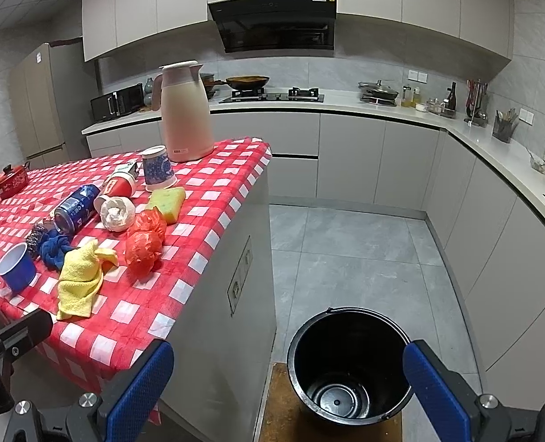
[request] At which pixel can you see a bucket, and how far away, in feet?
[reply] (347,372), 1.9 feet
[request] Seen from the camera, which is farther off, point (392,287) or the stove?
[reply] The stove.
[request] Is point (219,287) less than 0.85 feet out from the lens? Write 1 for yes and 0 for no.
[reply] 0
